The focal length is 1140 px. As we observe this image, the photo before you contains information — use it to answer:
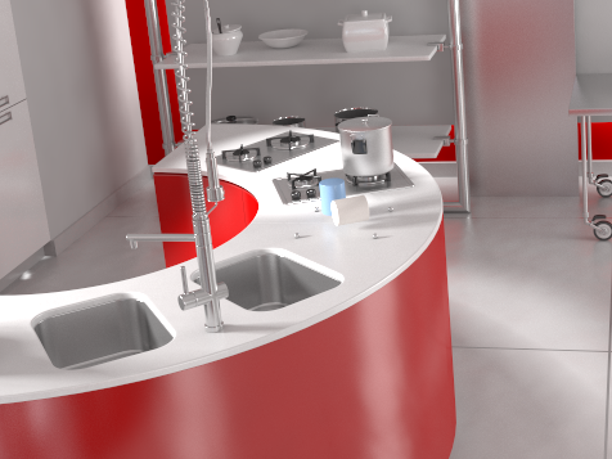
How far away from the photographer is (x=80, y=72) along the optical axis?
6.35 metres

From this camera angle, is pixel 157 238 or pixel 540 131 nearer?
pixel 157 238

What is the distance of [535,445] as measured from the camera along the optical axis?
3915mm

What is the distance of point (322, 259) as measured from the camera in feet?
10.9

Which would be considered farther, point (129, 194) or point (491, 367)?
point (129, 194)

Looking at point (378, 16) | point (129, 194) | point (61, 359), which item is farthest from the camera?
point (129, 194)

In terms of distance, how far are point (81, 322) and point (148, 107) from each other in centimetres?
402

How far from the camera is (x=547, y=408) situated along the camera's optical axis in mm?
4138

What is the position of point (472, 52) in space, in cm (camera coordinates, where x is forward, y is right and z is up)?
(605, 89, 95)

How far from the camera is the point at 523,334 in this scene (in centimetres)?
470

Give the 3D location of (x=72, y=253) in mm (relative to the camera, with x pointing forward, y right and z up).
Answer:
(6113, -1234, -126)

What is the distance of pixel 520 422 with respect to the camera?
13.3 feet

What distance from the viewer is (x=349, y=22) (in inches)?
228

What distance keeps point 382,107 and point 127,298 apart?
3381 mm

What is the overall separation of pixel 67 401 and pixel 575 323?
8.59 feet

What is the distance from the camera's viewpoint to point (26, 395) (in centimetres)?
272

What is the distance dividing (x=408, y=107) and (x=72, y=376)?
152 inches

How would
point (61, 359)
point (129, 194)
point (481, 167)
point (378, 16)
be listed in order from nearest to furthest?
point (61, 359)
point (378, 16)
point (481, 167)
point (129, 194)

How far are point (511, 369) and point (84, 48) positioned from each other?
323 centimetres

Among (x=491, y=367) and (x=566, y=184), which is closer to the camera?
(x=491, y=367)

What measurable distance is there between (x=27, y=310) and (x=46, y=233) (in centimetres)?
292

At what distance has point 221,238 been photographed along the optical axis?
4.33 m

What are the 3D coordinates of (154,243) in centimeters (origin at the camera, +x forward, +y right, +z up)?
(614, -80, -7)
